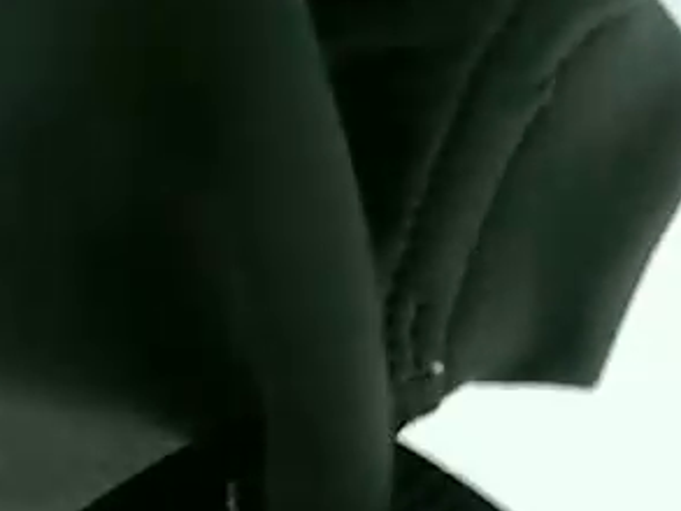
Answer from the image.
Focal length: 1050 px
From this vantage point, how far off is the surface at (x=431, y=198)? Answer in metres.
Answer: Somewhere near 0.135 metres.
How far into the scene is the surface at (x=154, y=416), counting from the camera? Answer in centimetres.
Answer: 14.1 centimetres from the camera.
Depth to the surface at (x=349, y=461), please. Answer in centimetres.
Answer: Around 12.2 centimetres.
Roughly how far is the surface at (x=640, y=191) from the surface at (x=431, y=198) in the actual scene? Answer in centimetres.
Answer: About 3.2 centimetres.
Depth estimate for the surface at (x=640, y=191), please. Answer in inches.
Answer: 5.8 inches from the camera.
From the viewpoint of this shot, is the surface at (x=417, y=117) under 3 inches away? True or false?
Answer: false
